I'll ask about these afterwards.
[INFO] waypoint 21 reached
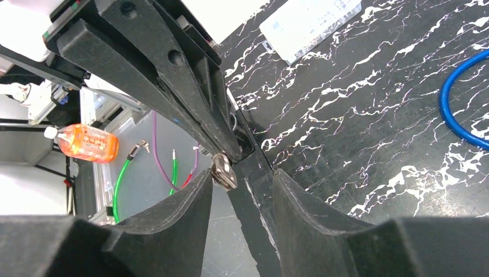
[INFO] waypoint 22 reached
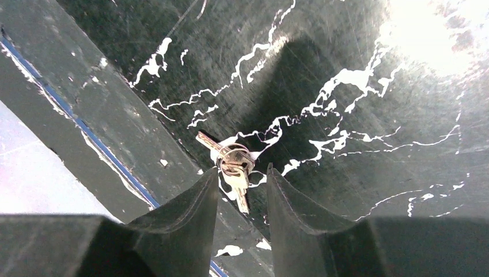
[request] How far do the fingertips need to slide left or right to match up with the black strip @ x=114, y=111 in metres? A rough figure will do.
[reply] Left: 0.09 m
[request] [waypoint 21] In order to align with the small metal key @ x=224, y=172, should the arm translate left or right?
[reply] Left
